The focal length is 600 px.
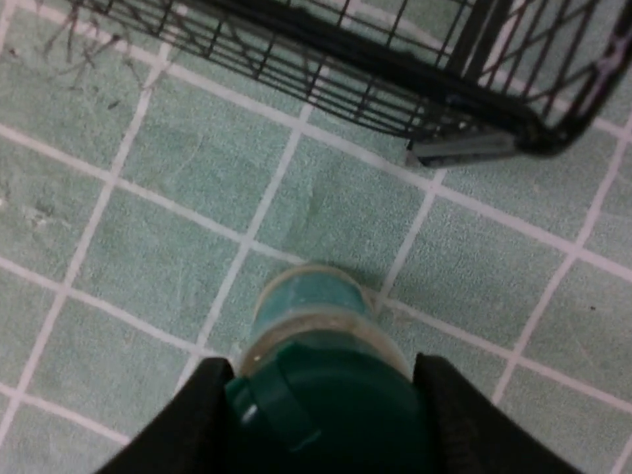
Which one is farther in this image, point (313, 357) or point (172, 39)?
point (172, 39)

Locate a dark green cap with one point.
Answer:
(330, 401)

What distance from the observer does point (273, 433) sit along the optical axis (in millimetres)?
88

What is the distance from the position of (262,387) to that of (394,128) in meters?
0.12

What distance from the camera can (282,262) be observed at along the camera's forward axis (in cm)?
19.8

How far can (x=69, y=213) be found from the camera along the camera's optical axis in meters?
0.20

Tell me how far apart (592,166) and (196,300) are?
0.14 m

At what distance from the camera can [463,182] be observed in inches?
7.83

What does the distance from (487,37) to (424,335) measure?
0.325 ft

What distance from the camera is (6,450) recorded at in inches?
8.04

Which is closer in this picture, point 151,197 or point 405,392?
point 405,392

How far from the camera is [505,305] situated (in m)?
0.20

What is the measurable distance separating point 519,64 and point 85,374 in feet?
0.58

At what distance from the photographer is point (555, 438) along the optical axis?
208 mm

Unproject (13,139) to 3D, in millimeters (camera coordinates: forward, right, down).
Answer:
(193, -98, -32)

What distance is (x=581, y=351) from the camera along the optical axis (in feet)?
0.67

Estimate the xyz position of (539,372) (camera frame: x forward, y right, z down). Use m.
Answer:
(0.205, 0.076, 0.046)
